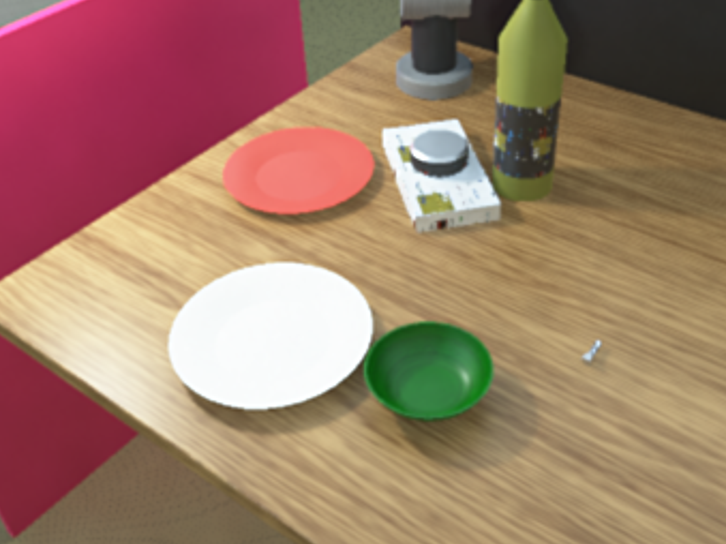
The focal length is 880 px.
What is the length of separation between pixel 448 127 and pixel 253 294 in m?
0.441

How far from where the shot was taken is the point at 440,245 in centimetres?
119.4

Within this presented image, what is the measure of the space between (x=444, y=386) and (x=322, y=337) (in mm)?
165

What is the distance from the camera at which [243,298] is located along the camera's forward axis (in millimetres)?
1122

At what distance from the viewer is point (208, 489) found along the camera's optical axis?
1.901 metres

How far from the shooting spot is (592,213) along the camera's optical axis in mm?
1230

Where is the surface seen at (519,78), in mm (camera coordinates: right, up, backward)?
(203, 252, -1132)

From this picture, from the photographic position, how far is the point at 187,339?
106.3cm

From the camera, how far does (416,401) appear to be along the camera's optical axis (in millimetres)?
986

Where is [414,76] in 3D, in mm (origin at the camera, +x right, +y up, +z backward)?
(87, 333, -1481)

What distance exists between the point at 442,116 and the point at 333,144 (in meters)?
0.198

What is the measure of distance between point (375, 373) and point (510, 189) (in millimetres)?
397

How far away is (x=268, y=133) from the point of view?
4.583ft

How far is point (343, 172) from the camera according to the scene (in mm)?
1328

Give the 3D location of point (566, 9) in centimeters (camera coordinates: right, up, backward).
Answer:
(34.2, 44.2, -145.9)

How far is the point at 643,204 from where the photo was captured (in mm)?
1239
